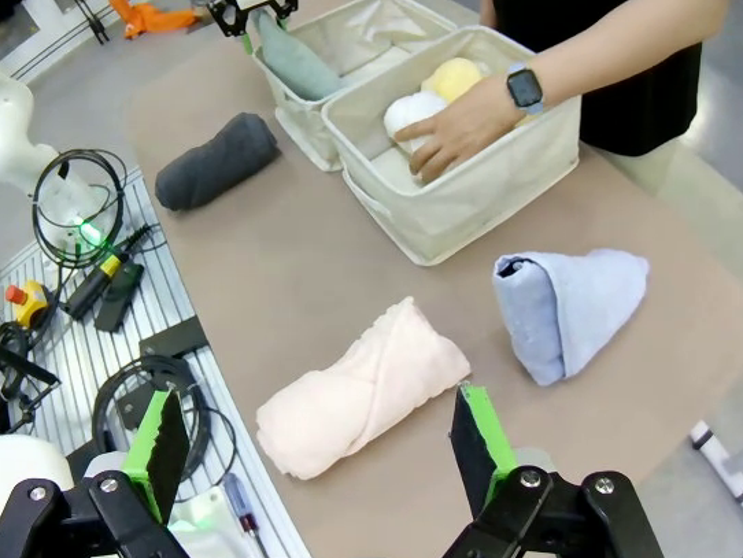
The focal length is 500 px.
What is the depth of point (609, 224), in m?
0.57
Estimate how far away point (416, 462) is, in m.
0.49
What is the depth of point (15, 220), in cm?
270.5
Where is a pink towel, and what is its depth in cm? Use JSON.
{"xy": [337, 409], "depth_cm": 46.5}
